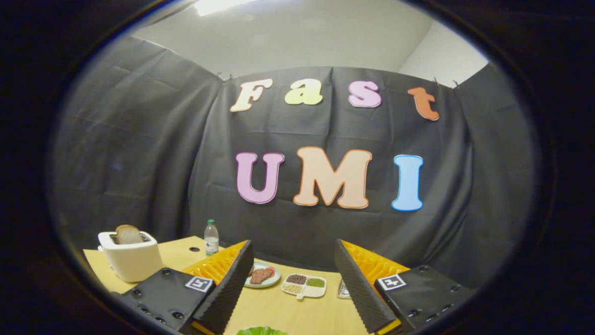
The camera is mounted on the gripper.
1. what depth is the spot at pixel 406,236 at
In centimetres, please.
60 cm or so.
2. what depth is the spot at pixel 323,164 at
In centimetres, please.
78 cm or so.
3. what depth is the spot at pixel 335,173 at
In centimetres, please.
76 cm or so.
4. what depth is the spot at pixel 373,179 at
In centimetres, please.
71 cm or so.
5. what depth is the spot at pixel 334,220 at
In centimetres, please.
71 cm or so.
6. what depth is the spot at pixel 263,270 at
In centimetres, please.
52 cm or so.
